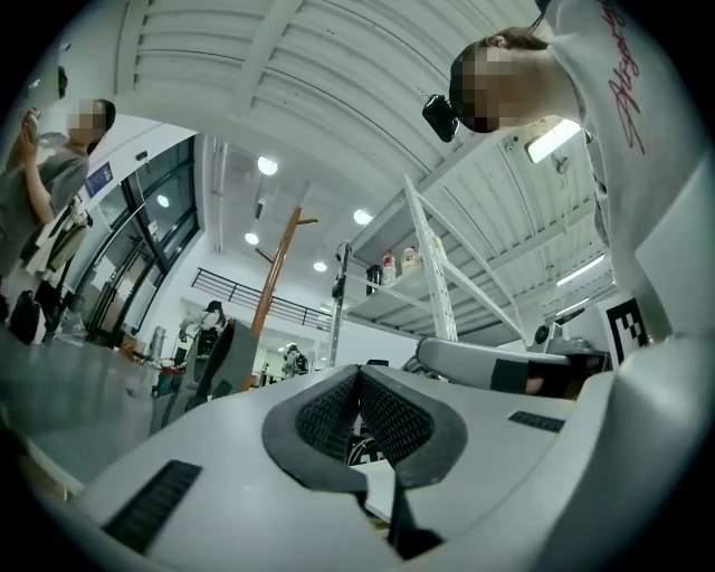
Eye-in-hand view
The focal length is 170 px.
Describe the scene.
A fisheye view shows a large indoor workspace with a white ribbed ceiling, bright lights and tall glass doors on the left. One person leans in at the upper right with a black device on the head, while another stands at the far left. A pale gripper with dark textured fingers fills the foreground, with a white metal shelf and a wooden pole behind it.
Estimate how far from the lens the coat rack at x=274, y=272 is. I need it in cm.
52
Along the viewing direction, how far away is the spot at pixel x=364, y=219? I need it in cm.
451
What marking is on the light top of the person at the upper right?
It has red cursive-style lettering.
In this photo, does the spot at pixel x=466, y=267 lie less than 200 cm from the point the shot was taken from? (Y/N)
Y.
